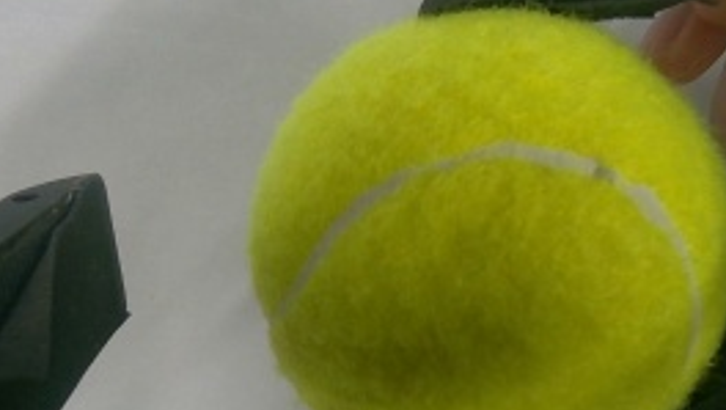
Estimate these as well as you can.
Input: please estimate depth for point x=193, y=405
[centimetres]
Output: About 18.1 centimetres
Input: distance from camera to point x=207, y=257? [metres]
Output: About 0.173 metres
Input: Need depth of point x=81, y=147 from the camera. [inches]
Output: About 6.2 inches
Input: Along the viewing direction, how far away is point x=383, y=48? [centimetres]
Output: About 7.4 centimetres
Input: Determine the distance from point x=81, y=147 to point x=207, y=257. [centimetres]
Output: About 4.4 centimetres
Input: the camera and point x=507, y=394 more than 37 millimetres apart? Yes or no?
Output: Yes
